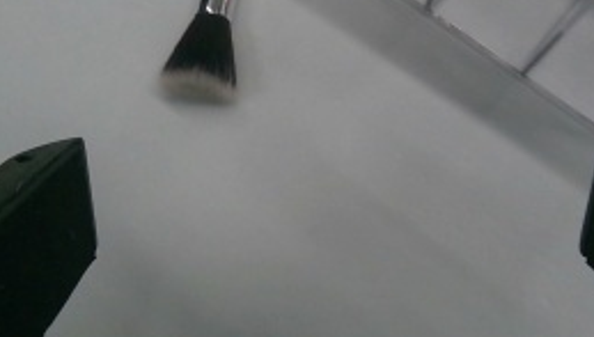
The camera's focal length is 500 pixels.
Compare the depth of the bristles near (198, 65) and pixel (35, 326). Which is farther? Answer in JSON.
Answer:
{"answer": "bristles near (198, 65)"}
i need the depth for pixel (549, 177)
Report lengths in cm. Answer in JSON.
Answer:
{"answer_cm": 17.1}
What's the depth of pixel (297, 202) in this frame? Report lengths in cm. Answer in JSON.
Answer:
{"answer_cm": 17.7}
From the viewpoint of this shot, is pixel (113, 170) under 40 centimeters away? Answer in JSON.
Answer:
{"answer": true}
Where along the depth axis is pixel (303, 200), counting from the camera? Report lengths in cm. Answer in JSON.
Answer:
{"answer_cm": 17.7}
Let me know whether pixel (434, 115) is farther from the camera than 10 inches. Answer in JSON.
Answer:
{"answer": false}
